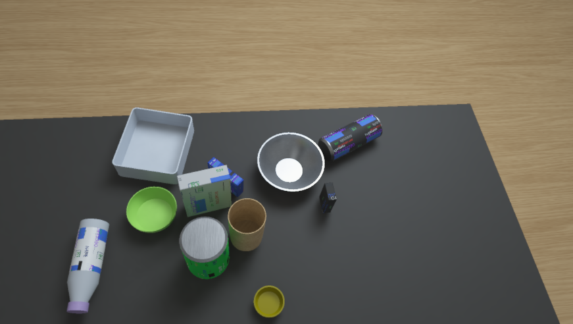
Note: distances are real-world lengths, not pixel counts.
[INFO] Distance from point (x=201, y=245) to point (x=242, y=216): 5.2 inches
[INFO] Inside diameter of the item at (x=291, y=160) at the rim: 4.9 inches
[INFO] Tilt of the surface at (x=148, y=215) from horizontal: 0°
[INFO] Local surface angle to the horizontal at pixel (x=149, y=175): 90°
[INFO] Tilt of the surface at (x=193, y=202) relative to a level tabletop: 90°
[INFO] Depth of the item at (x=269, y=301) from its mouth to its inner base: 0.5 inches
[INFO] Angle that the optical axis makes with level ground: 60°
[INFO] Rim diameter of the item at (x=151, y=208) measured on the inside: 3.3 inches
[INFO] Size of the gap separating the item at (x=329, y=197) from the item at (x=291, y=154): 0.7 inches
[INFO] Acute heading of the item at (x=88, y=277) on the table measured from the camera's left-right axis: 88°
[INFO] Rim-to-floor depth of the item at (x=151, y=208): 1.1 inches
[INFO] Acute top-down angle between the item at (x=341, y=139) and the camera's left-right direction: 32°
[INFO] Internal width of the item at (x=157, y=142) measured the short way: 4.6 inches
